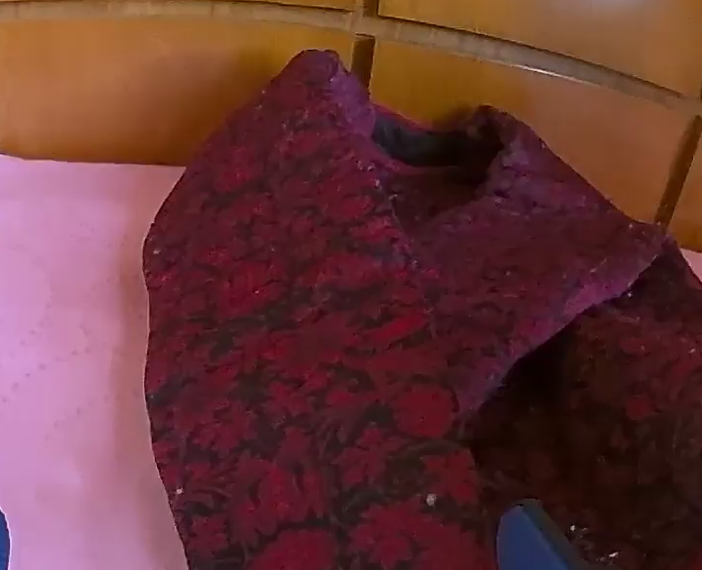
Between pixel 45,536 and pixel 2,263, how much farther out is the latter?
15.3 cm

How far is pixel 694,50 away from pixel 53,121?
65.6 cm

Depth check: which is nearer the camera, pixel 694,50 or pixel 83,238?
pixel 83,238

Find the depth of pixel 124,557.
19.6 cm

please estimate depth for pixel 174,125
54.4 cm

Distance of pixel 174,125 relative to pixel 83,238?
19.7 cm

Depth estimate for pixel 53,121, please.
53.0 cm

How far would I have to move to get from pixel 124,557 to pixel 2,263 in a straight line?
23.9 cm

